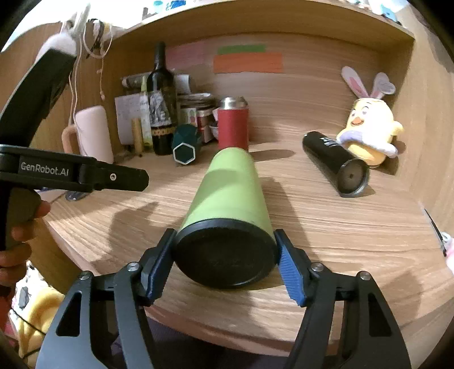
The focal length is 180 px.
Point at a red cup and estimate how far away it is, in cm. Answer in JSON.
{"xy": [234, 110], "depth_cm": 29.0}
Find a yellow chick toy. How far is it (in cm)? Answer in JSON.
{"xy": [363, 123], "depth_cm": 28.2}
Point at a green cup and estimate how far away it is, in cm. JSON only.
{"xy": [224, 246], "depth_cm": 9.4}
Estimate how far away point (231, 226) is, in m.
0.09
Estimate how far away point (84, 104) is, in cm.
29.9
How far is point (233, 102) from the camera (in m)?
0.29
